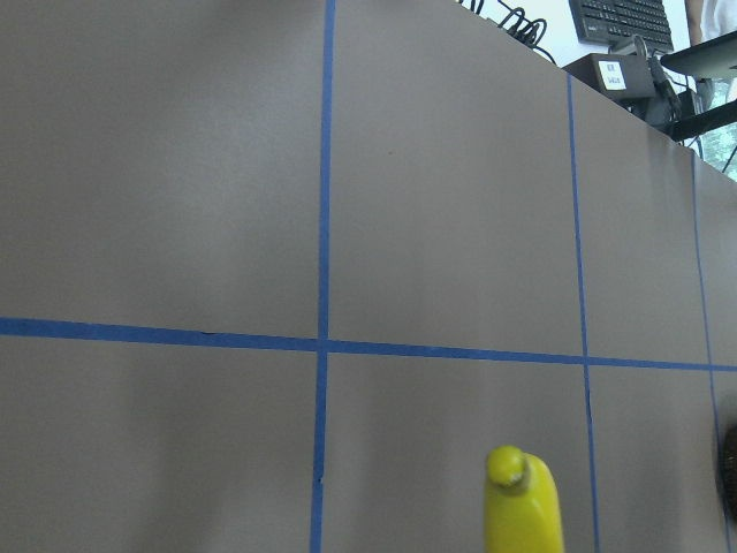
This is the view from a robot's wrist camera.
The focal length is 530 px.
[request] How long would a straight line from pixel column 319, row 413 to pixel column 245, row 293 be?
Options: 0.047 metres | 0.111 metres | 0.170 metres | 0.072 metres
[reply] 0.111 metres
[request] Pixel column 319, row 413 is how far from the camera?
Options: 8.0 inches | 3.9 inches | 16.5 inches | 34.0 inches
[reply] 16.5 inches
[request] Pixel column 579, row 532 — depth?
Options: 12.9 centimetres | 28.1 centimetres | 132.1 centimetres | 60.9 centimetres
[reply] 60.9 centimetres
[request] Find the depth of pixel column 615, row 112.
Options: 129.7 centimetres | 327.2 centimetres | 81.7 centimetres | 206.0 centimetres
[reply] 81.7 centimetres
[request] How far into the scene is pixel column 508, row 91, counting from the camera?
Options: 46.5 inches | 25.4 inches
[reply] 25.4 inches
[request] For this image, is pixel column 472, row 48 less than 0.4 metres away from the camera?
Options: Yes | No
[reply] No
